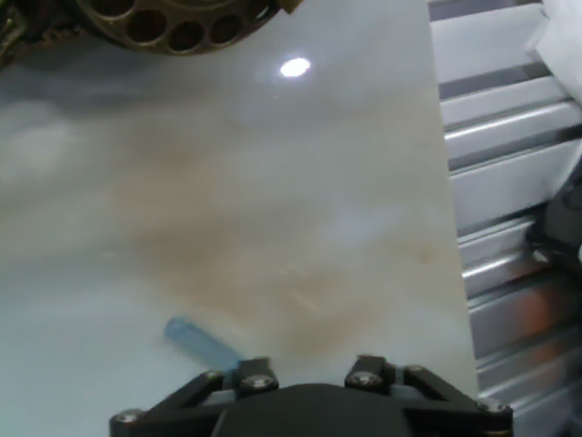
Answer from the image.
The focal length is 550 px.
1. camera to the point at x=416, y=105 distance pls
1) 136 mm
2) 275 mm
2)
2. camera to the point at x=39, y=194 distance pls
1) 56 mm
2) 27 mm
3) 112 mm
4) 227 mm
4)
3. camera to the point at x=46, y=256 distance pls
1) 232 mm
2) 375 mm
1)
4. camera to the point at x=87, y=319 distance pls
1) 243 mm
2) 346 mm
3) 170 mm
1)
5. camera to the point at x=565, y=67 distance pls
1) 159 mm
2) 297 mm
3) 1033 mm
4) 554 mm
2)
6. camera to the point at x=387, y=265 distance pls
1) 172 mm
2) 287 mm
3) 102 mm
2)
7. The point at x=578, y=395 is how far from the camera?
1) 65 mm
2) 357 mm
3) 115 mm
4) 202 mm
2)
8. Distance from the point at x=578, y=395 to the point at x=87, y=319?
1) 551 mm
2) 310 mm
2)
